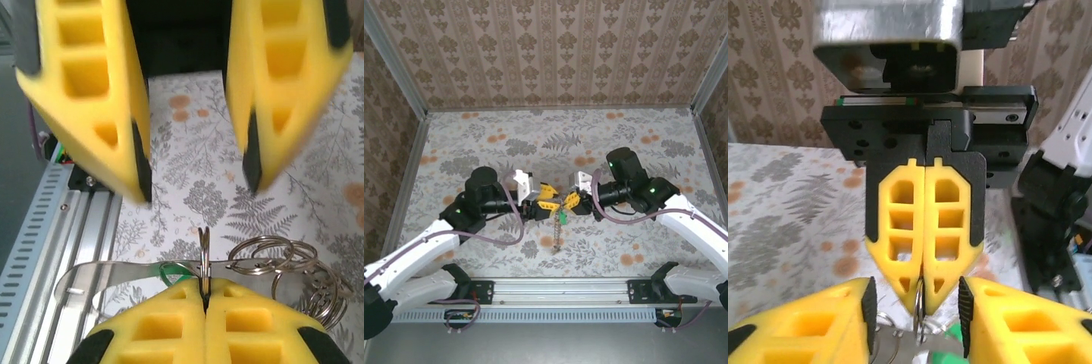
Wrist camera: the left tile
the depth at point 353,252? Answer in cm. 33.4 centimetres
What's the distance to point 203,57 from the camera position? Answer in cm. 12.9 centimetres
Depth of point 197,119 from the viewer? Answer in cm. 50.4 centimetres
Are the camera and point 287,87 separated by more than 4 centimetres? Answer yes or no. yes
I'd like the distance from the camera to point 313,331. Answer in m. 0.060 metres
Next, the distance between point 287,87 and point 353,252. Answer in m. 0.336 metres
